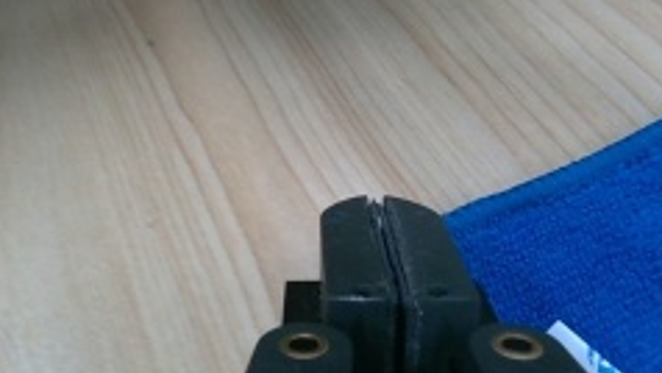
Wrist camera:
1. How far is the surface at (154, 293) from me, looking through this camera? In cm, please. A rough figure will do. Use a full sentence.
Seen from the camera, the surface at (154, 293) lies at a depth of 14 cm.
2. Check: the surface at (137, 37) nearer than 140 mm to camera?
no
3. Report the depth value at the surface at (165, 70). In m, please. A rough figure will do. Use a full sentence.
The camera is separated from the surface at (165, 70) by 0.18 m.
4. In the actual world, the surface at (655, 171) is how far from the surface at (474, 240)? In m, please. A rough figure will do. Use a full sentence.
The real-world distance between the surface at (655, 171) and the surface at (474, 240) is approximately 0.05 m.
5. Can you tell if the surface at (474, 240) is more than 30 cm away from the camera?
no
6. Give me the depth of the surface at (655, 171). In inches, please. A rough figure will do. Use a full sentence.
From where the picture was taken, the surface at (655, 171) is about 6 in away.
